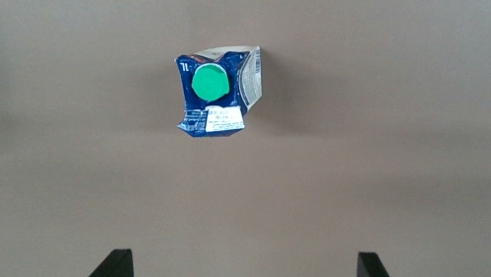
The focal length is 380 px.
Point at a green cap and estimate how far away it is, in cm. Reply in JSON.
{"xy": [211, 84], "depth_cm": 34.3}
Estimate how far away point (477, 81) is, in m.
0.532
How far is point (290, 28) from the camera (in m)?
0.523
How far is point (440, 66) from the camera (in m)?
0.529
